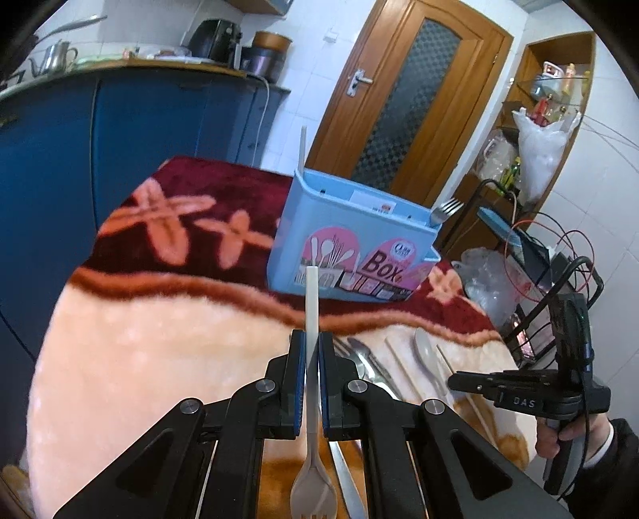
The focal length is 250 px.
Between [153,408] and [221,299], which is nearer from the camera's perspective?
[153,408]

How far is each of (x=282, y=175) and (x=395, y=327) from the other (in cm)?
36.6

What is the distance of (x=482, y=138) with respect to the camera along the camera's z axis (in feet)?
3.371

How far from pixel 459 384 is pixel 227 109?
3.658 feet

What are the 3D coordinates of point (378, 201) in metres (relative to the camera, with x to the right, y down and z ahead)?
(0.071, -0.080, 0.259)

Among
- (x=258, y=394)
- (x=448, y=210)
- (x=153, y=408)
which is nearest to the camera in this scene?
(x=258, y=394)

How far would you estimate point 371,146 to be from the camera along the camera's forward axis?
1278mm

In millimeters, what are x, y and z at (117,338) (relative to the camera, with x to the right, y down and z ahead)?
(-146, 48, 135)

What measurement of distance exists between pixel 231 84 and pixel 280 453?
1074mm

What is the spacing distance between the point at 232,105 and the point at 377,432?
112.8cm

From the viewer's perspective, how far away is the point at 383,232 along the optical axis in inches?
8.27

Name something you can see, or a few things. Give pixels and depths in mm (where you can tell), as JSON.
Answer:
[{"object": "beige plastic fork", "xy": [312, 399], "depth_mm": 109}, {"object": "light blue utensil box", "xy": [352, 248], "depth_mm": 216}, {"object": "metal fork", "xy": [443, 211], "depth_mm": 278}, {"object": "chopstick", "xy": [302, 147]}, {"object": "wooden door", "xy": [407, 100], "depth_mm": 1070}]

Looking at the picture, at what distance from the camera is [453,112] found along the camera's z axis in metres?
1.050

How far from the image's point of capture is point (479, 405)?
20.2cm

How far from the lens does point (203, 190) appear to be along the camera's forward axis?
325 millimetres

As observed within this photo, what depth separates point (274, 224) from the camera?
32.0cm

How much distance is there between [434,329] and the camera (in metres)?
0.276

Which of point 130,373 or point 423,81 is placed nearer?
point 130,373
